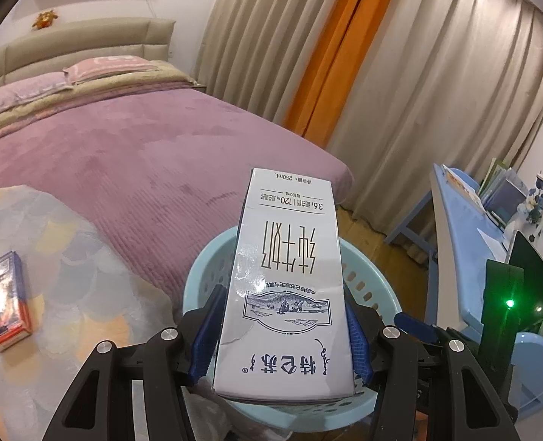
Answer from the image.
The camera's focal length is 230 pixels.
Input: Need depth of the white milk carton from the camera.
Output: 10.4 centimetres
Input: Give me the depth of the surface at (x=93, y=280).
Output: 16.1 centimetres
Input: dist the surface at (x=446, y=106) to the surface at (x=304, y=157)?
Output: 110.1 centimetres
